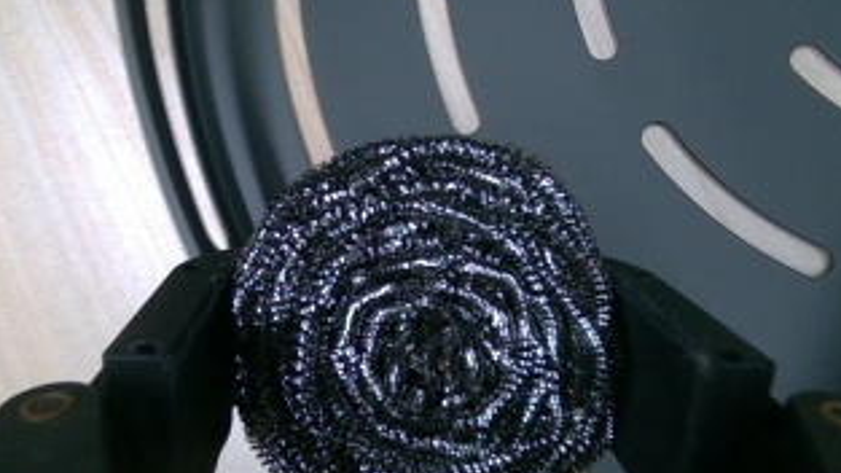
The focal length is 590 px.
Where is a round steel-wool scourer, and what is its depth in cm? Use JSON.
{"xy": [425, 305], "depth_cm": 6.6}
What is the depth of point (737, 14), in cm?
14.9
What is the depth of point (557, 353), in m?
0.065
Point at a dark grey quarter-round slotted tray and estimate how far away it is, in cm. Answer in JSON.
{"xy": [818, 165], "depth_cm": 14.6}
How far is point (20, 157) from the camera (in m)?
0.176
